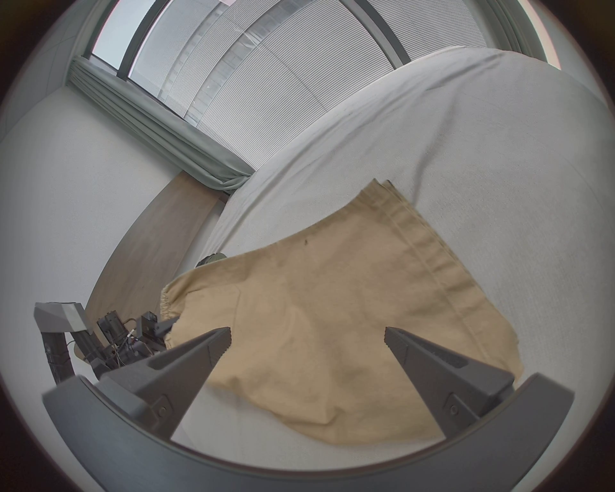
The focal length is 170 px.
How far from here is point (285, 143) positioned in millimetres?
1122

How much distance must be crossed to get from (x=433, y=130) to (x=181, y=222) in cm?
131.1

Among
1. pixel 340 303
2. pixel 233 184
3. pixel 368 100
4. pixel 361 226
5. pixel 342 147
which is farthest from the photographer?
pixel 233 184

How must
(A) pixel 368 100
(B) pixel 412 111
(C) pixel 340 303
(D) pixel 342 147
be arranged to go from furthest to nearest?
(A) pixel 368 100 → (D) pixel 342 147 → (B) pixel 412 111 → (C) pixel 340 303

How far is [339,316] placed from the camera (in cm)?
15.2

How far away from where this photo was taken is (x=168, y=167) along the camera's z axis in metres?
1.009

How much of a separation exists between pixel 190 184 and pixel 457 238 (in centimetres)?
151.2

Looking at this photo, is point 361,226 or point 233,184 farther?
point 233,184

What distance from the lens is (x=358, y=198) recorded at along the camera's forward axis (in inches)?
8.67

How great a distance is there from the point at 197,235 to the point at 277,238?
1039 millimetres

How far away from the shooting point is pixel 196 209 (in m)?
1.076

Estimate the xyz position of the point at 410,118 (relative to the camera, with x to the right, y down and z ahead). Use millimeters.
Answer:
(212, -262, 254)

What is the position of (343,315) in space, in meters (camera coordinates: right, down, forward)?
(0.035, 0.066, 0.150)

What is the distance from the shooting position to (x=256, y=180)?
0.940 m

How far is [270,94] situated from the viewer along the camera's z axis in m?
0.850

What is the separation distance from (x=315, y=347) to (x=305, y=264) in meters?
0.107

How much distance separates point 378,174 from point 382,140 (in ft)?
0.377

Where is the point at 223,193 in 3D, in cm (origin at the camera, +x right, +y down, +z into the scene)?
(-73.2, -46.1, 132.1)

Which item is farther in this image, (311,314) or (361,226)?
(361,226)

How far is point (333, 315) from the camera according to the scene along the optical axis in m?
0.155

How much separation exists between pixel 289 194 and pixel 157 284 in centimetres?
91.6

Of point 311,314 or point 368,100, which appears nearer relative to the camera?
point 311,314

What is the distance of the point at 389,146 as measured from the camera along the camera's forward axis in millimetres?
255
